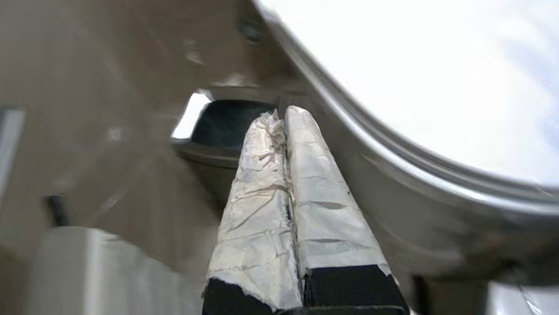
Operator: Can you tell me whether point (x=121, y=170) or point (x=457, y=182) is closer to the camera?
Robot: Point (x=457, y=182)
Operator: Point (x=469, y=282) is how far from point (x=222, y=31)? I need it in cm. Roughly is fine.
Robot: ~82cm
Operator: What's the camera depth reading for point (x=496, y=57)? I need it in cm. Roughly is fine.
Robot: ~45cm
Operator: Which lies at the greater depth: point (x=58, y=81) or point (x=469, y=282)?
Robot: Point (x=469, y=282)
